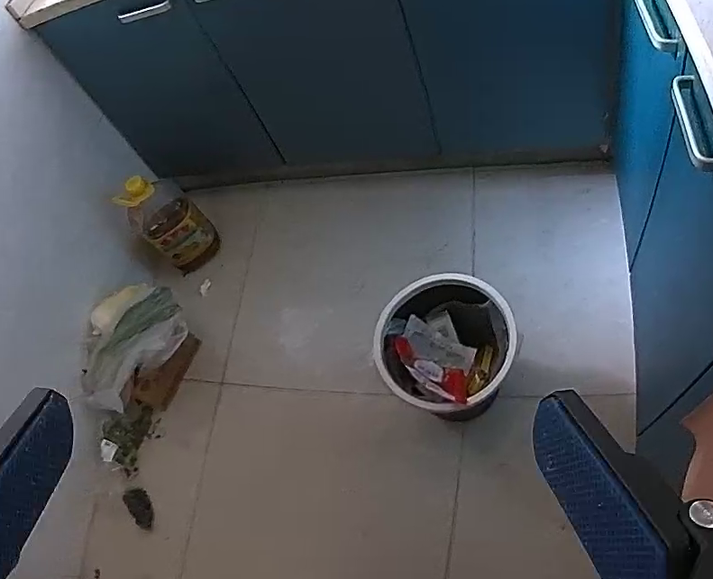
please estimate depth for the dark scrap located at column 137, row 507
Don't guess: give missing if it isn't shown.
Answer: Approximately 117.5cm
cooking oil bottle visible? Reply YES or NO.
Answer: YES
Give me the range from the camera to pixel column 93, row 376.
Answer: Approximately 117.3cm
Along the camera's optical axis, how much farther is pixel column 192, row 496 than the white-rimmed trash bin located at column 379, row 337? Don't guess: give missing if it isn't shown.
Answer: Approximately 22.1cm
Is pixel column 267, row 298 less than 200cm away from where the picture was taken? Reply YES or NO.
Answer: YES
